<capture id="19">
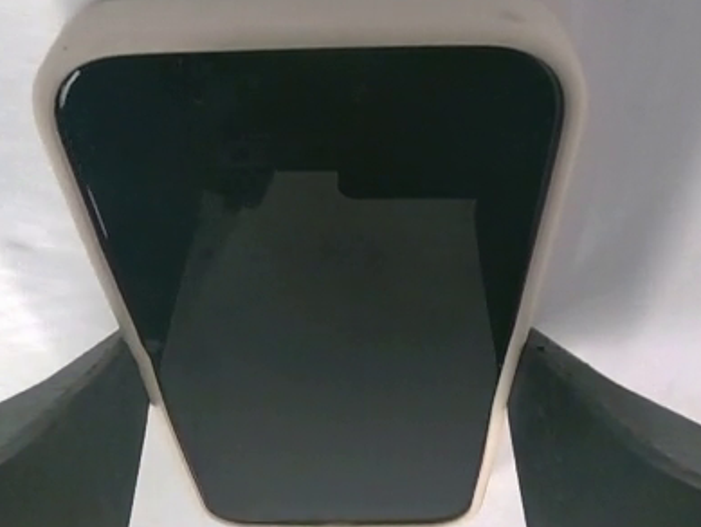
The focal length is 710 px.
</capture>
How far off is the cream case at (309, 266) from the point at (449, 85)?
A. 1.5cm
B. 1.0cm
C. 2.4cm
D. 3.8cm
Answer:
D. 3.8cm
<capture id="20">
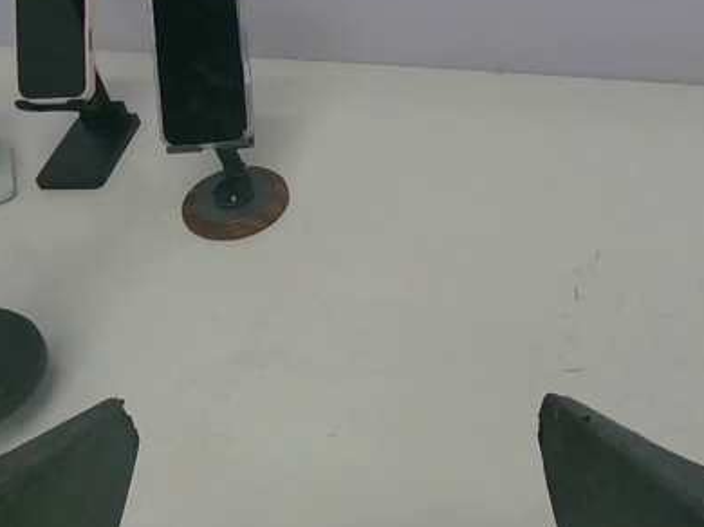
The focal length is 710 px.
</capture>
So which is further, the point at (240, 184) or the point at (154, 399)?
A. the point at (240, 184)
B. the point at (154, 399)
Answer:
A. the point at (240, 184)
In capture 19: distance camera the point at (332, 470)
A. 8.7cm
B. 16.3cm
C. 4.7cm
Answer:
B. 16.3cm
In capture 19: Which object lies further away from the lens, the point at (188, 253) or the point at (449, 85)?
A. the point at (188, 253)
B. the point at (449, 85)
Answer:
A. the point at (188, 253)
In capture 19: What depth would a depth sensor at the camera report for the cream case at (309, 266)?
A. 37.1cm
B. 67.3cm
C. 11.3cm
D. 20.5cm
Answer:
C. 11.3cm
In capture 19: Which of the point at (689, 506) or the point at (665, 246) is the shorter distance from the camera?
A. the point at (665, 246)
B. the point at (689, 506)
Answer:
B. the point at (689, 506)
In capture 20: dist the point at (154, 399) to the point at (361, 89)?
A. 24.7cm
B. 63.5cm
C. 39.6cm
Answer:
C. 39.6cm
